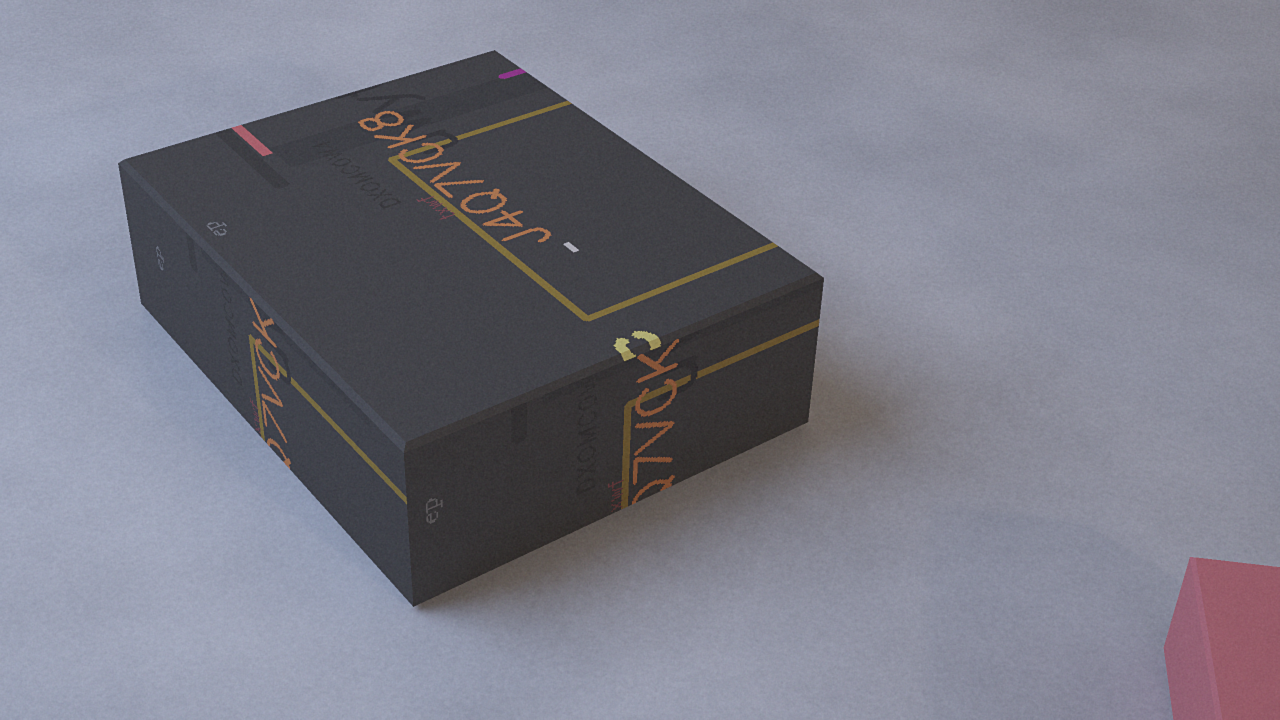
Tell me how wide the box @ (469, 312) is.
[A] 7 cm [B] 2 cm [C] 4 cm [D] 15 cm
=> A
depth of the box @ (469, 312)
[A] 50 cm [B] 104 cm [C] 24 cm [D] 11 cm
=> C
